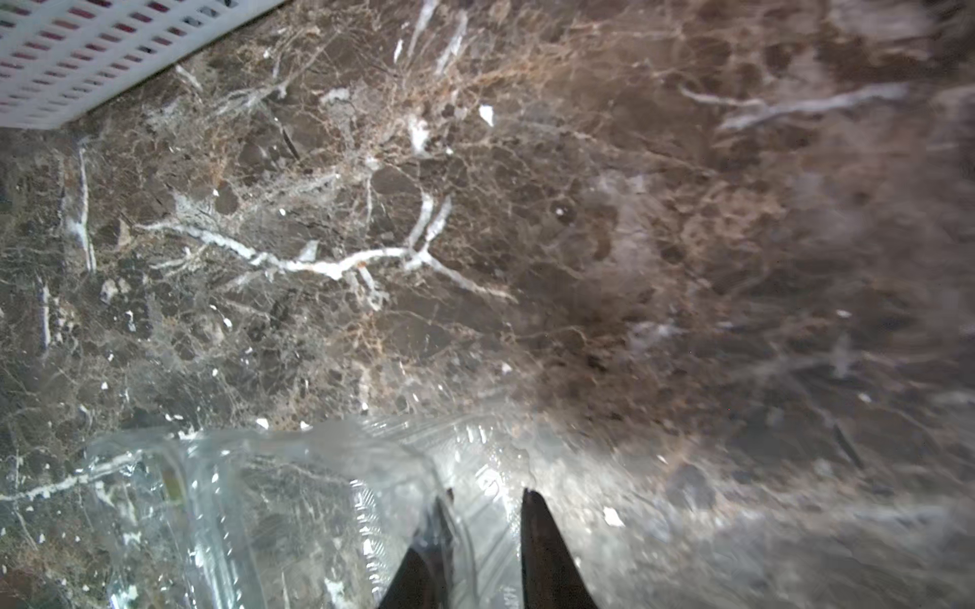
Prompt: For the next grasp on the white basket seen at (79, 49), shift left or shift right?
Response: left

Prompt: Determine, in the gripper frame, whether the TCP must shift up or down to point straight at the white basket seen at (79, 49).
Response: up

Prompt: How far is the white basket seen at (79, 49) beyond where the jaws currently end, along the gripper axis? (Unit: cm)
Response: 13.1 centimeters

